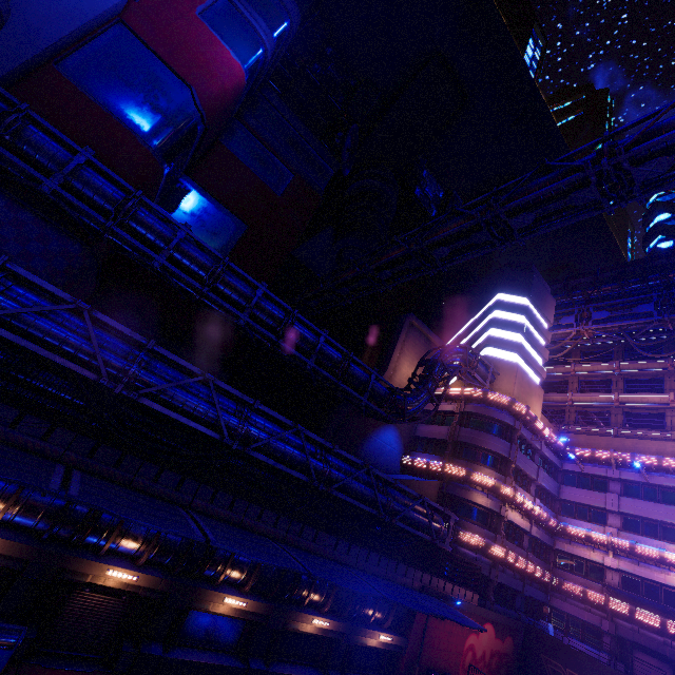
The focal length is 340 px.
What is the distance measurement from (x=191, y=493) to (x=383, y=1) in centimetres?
6632

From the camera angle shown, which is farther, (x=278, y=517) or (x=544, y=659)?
(x=544, y=659)

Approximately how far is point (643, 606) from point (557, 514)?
8.46 metres

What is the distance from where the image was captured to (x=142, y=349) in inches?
544

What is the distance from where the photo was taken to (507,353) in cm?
3609

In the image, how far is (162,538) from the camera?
45.3 ft

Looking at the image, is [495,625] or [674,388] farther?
[674,388]

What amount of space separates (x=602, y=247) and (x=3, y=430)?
304ft

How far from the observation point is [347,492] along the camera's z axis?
1802 cm

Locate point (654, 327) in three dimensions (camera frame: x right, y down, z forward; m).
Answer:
(37.27, -1.18, 39.69)

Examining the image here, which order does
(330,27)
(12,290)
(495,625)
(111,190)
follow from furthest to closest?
(330,27)
(495,625)
(111,190)
(12,290)

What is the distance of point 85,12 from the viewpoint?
56.6ft

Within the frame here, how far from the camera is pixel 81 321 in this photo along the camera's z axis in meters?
12.8

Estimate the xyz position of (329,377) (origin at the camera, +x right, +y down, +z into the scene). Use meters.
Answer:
(-0.51, 2.56, 21.88)

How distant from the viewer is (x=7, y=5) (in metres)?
11.5

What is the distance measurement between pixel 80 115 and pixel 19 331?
39.8ft

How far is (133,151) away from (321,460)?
779 inches

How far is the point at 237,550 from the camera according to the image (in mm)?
11125

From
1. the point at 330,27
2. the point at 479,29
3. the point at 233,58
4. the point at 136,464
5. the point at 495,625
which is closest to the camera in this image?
the point at 136,464

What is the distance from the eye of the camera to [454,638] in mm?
22578

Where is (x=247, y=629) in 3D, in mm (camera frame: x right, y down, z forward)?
(-4179, 13514, 15641)

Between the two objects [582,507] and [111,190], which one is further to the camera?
[582,507]

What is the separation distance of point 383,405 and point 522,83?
61919mm
